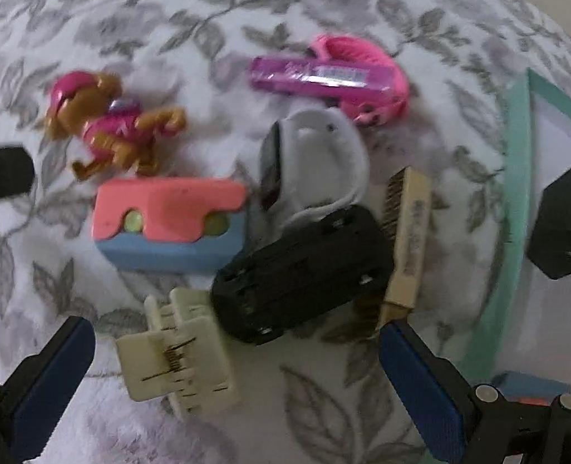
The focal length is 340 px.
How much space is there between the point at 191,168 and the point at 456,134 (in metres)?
0.15

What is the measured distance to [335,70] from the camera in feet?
0.51

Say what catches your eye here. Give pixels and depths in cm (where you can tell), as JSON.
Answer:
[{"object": "purple tube", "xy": [320, 78], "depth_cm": 16.0}, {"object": "pink-and-blue block", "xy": [170, 225], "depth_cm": 13.8}, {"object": "wooden brush", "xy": [409, 239], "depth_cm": 14.2}, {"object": "grey smartwatch", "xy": [317, 167], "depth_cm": 17.1}, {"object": "teal-rimmed tray", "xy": [517, 139], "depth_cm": 16.5}, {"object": "black charger", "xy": [567, 231]}]

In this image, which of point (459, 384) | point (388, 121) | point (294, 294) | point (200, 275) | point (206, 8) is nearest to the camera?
point (459, 384)

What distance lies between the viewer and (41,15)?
20.6 cm

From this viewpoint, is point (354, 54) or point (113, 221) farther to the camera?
point (354, 54)

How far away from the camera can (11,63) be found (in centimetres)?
18.7

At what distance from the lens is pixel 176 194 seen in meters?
0.14

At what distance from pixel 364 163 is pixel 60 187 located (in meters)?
0.16

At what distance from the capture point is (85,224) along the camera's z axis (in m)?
0.15

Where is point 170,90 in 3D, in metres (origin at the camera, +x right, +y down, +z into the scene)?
(-0.066, -0.083, 0.181)

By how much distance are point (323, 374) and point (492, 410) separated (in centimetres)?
8.9

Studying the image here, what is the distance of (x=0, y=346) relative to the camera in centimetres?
13.1

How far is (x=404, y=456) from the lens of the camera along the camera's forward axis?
0.435ft

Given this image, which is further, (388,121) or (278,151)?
(388,121)

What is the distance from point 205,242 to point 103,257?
58 mm

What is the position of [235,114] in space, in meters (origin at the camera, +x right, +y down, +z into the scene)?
(-0.026, -0.064, 0.178)

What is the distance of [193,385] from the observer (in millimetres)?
101
